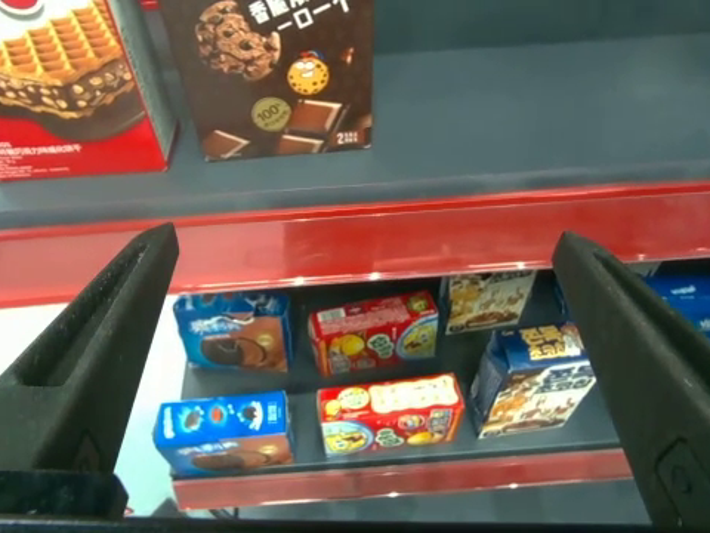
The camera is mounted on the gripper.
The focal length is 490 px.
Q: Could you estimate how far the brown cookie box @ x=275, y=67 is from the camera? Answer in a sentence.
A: The brown cookie box @ x=275, y=67 appears at a camera distance of 0.211 metres.
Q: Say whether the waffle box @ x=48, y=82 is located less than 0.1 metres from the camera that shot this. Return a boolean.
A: False
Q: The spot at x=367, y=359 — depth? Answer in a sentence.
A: Along the camera's viewing axis, the spot at x=367, y=359 is 0.582 metres out.
